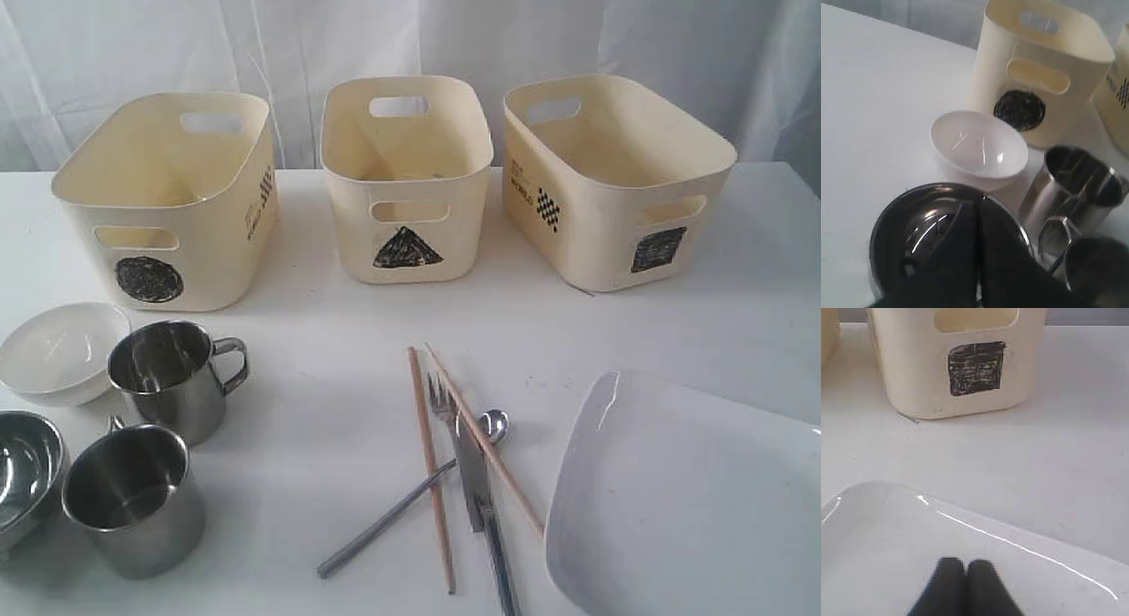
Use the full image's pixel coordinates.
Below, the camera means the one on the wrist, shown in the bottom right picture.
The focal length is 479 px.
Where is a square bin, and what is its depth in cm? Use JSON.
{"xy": [956, 332], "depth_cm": 44.0}
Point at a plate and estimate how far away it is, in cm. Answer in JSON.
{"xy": [849, 580], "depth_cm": 33.8}
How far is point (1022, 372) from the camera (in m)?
0.495
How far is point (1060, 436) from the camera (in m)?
0.479
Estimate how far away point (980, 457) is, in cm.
45.5
